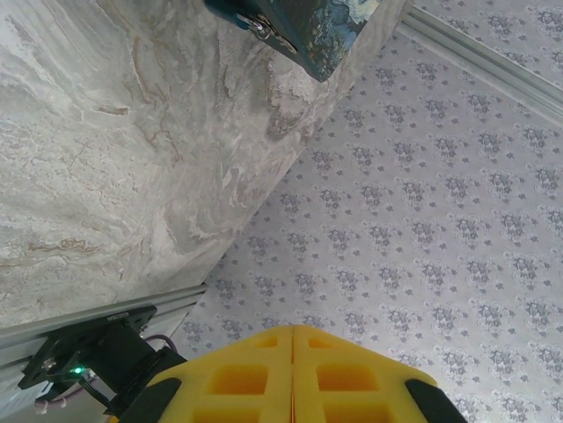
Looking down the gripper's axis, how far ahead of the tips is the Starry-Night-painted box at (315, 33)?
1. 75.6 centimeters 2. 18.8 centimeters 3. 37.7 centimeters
2.
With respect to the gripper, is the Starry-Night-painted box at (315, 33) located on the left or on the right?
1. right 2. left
1.
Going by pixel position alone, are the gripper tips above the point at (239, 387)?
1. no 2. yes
2.
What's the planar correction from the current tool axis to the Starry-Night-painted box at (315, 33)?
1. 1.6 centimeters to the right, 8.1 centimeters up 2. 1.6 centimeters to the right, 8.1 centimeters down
1.
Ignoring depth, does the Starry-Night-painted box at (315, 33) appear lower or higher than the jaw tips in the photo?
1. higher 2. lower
1.
